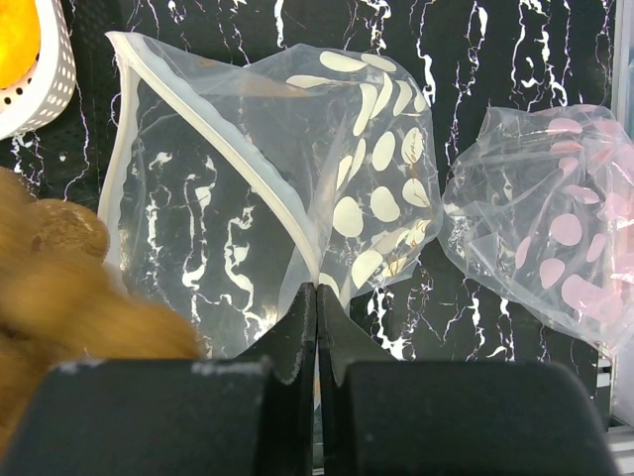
Comparing how far the zip-top bag at pixel (386, 189) and the spot at pixel (605, 450) are from the camera, the nearer is the spot at pixel (605, 450).
The spot at pixel (416, 216) appears at a camera distance of 36.9 cm.
The spot at pixel (264, 109) sits 34.7 cm from the camera.
The spot at pixel (107, 168) sits 33.8 cm from the camera.
The image puts the spot at pixel (579, 250) at a depth of 31.6 cm.
